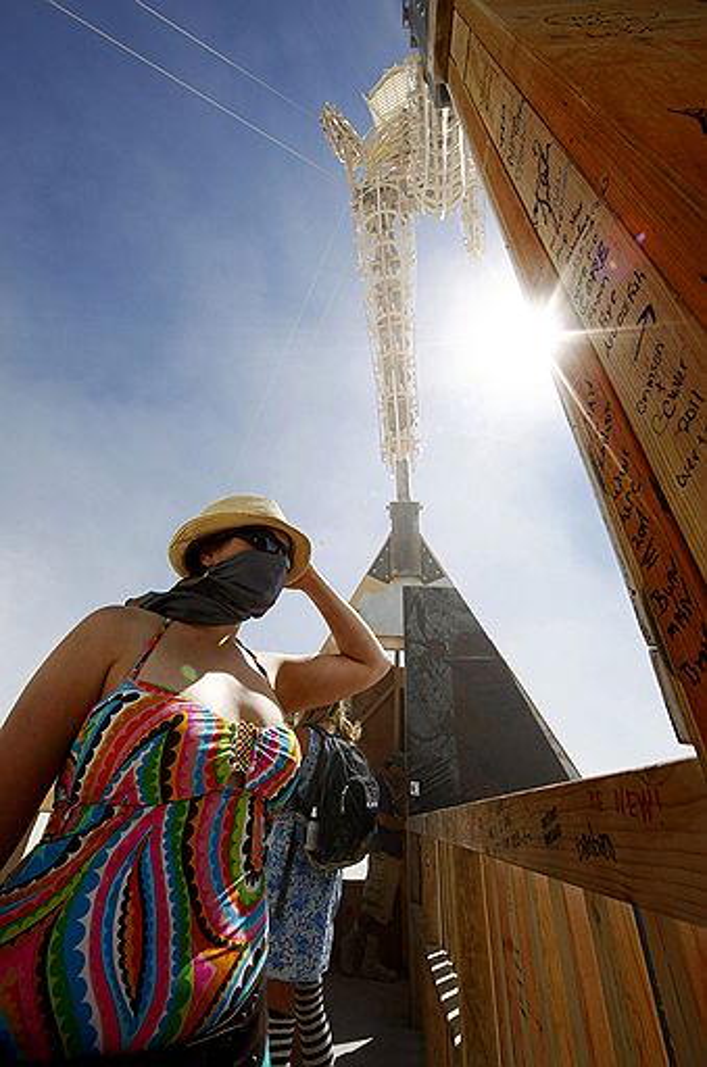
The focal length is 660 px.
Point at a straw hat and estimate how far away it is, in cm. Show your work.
Position in the image: (234, 519)
Opposite edges: (180, 528), (307, 538)
Span in pixels = sqrt((307 - 180)^2 + (538 - 528)^2) = 127 px
Physical span ≈ 27.1 cm
Depth = focal length * physical span / span in pixels = 660 * 27.1 / 127 = 140.8 cm
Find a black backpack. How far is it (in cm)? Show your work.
Position in the image: (338, 805)
Opposite edges: (334, 870), (340, 738)
Span in pixels = sqrt((340 - 334)^2 + (870 - 738)^2) = 132 px
Physical span ≈ 41.9 cm
Depth = focal length * physical span / span in pixels = 660 * 41.9 / 132 = 209.5 cm
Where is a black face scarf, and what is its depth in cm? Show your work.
Position in the image: (224, 590)
Opposite edges: (128, 603), (286, 574)
Span in pixels = sqrt((286 - 128)^2 + (603 - 574)^2) = 161 px
Physical span ≈ 31.0 cm
Depth = focal length * physical span / span in pixels = 660 * 31.0 / 161 = 127.1 cm
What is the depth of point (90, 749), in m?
0.97
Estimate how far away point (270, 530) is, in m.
1.43
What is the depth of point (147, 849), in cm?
93.8
